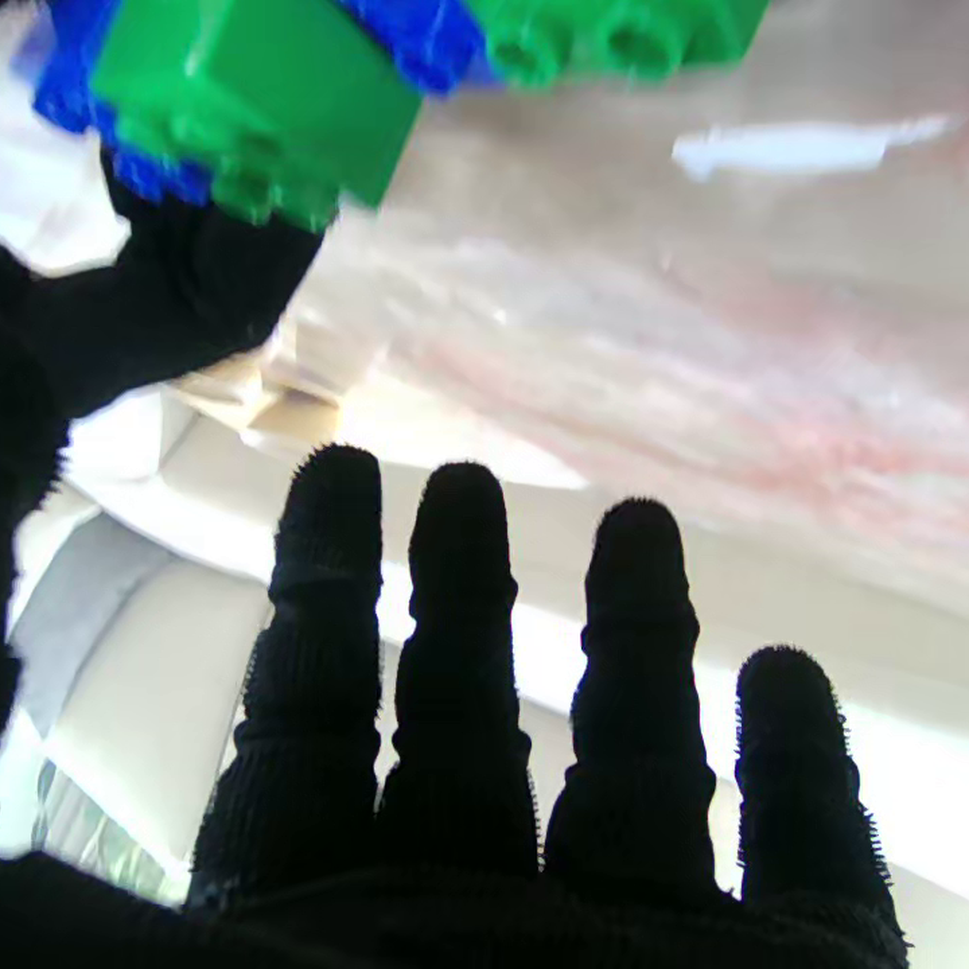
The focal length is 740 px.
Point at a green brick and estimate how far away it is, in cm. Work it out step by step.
Position in the image: (559, 38)
Opposite edges: (489, 44), (750, 44)
Size in the image = 750 - 489 = 261 px
Physical size ~ 3.0 cm
Depth = focal length * physical size / size in the image = 740 * 3.0 / 261 = 8.5 cm
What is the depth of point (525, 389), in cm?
32.8
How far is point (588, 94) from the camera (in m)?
0.129
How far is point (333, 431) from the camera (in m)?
0.625
